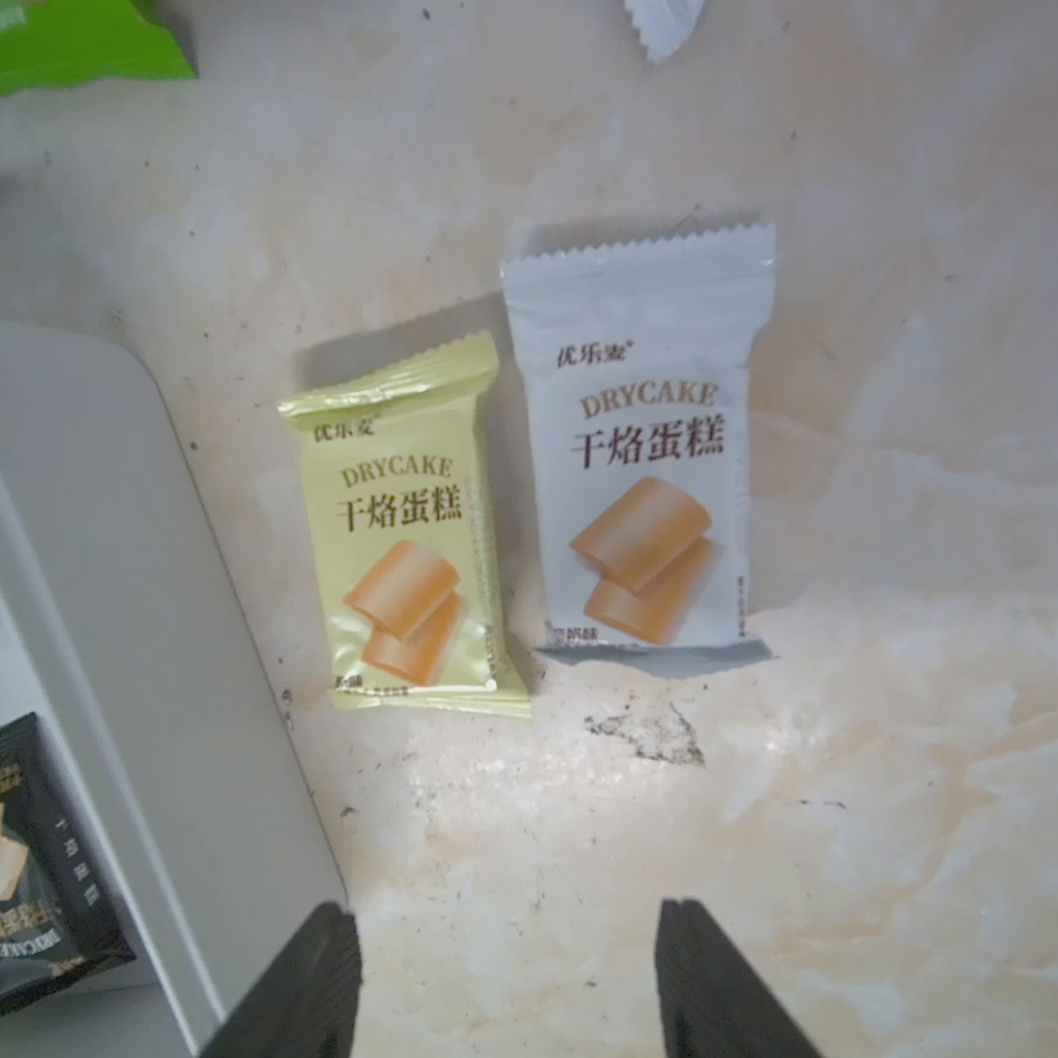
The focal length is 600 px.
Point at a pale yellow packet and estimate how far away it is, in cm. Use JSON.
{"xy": [394, 456], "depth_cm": 13.7}
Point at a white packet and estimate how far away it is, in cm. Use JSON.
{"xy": [639, 322], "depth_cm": 12.3}
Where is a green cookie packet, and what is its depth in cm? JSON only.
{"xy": [30, 42], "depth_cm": 13.4}
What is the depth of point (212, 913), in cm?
13.8
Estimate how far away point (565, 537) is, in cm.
13.2
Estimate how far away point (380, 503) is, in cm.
14.0
